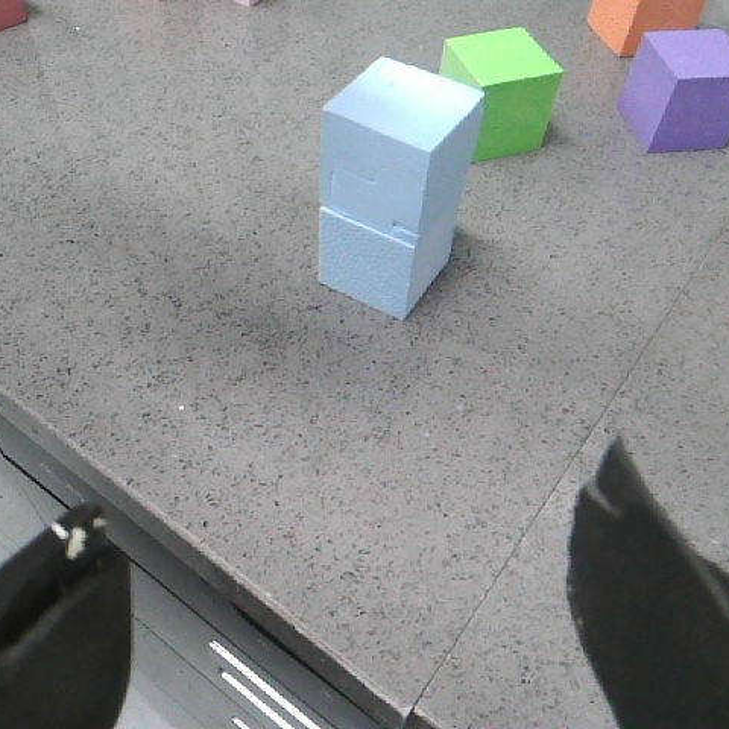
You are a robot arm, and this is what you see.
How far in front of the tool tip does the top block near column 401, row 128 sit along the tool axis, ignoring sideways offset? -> 27.2 cm
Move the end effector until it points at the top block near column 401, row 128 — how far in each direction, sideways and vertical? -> Right by 3.0 cm / up by 4.3 cm
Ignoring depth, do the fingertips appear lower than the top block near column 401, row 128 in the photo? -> Yes
